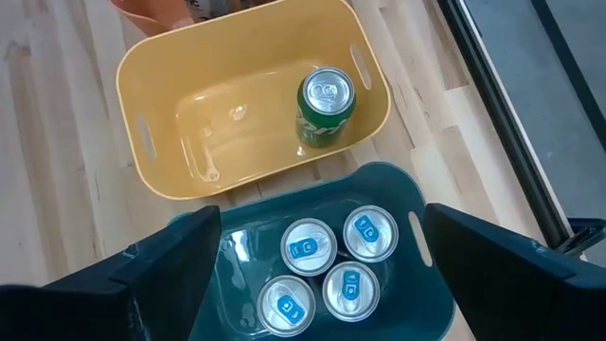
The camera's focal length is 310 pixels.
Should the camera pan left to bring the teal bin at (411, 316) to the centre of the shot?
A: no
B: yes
A
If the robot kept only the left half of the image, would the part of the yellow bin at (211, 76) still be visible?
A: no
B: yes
B
